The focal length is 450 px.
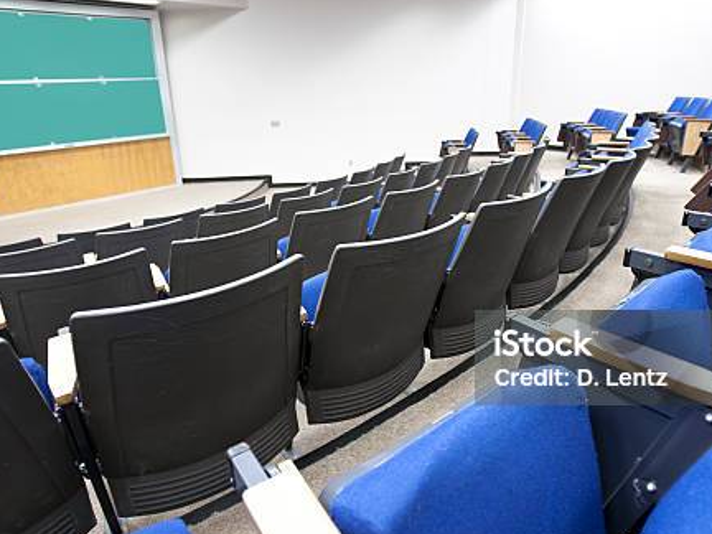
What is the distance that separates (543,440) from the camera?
2.13 feet

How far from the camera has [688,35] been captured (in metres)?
7.59

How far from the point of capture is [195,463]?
122 cm

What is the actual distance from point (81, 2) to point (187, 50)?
5.84 ft

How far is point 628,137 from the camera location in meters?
6.74

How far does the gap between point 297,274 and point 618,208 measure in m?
3.27

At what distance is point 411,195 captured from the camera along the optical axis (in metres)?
2.59

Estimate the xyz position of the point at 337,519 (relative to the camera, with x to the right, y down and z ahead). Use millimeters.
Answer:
(-21, 307, 563)

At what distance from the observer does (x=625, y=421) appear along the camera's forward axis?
738 millimetres

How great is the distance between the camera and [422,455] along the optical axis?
58cm

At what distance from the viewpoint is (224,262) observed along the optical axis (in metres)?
2.05

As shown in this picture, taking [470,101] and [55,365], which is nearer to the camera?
[55,365]

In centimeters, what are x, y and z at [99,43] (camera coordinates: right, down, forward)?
(-426, -375, 757)

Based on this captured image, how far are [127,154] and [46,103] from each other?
4.71 ft

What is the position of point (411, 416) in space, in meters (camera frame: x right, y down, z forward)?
(0.22, 0.58, 1.77)

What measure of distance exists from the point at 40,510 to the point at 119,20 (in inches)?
350

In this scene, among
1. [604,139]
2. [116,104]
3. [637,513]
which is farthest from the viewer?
[116,104]

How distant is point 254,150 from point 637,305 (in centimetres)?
920

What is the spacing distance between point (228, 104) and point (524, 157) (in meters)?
6.91

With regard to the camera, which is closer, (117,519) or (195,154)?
(117,519)

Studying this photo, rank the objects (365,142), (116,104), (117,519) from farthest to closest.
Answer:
(365,142) → (116,104) → (117,519)

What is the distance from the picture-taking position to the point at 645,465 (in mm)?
717

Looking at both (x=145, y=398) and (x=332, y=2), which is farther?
(x=332, y=2)
